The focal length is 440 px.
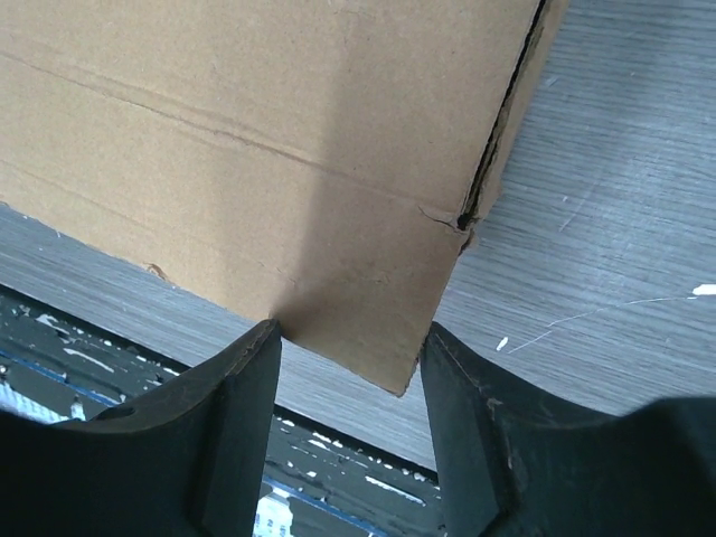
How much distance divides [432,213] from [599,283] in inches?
4.12

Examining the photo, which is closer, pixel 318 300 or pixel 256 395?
pixel 256 395

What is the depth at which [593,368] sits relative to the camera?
196 millimetres

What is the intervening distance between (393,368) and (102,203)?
0.395 ft

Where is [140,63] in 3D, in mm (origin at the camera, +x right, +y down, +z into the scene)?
(-66, -66, 136)

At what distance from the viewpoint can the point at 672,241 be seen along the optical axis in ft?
0.543

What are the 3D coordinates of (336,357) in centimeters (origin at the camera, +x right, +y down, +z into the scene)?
(-0.5, 2.8, 14.7)

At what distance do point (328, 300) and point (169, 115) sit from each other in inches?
3.03

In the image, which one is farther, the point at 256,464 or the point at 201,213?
the point at 201,213

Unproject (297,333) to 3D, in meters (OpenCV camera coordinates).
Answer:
(-0.019, 0.020, 0.149)

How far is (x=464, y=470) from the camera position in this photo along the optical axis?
8.7 cm

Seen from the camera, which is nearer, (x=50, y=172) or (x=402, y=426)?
(x=50, y=172)

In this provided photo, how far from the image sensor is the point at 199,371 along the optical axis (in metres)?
0.098

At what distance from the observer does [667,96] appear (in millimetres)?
149

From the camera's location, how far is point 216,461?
8.1 centimetres

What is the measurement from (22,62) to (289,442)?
0.242 m

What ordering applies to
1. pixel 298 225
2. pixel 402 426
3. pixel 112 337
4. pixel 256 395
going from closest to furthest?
pixel 256 395, pixel 298 225, pixel 402 426, pixel 112 337

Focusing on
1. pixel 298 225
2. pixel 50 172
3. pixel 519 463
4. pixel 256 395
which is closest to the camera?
pixel 519 463

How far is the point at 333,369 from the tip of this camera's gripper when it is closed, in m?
0.108

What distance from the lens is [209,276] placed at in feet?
0.503

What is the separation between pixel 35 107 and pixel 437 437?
17.7 centimetres

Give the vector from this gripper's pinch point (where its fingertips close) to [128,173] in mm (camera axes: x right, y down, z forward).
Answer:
(-75, -52, 2)

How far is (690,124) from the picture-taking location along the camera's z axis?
0.150 m

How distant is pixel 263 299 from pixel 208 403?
70mm

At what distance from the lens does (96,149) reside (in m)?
0.153

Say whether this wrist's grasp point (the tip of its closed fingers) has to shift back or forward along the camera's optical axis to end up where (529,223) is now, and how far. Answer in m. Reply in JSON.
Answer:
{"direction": "forward", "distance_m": 0.032}

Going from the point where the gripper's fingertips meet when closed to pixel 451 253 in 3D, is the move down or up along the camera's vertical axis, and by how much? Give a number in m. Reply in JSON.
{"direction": "up", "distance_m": 0.023}
